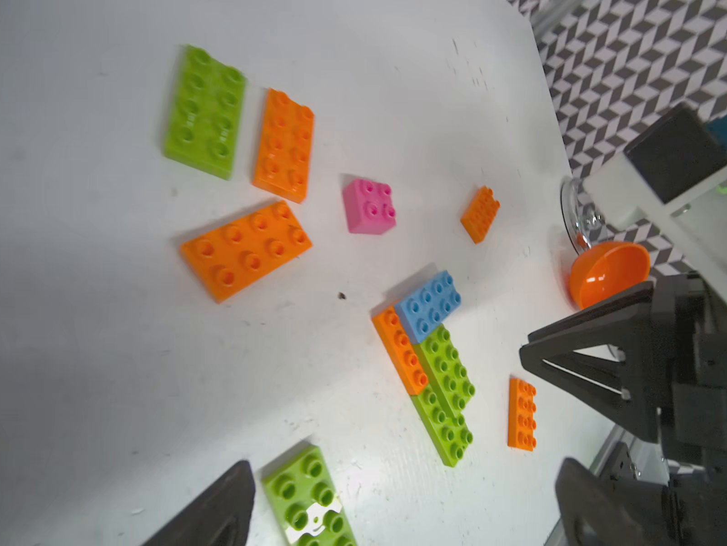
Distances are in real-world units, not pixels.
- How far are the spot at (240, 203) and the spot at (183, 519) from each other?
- ~6.2 inches
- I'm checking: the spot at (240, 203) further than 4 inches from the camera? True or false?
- true
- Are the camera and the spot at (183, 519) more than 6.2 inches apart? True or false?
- false
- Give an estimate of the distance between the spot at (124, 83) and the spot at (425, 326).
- ~8.6 inches
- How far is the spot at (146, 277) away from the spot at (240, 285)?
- ~1.6 inches
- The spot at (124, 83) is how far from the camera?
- ~6.9 inches
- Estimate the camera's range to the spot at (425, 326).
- ~9.0 inches
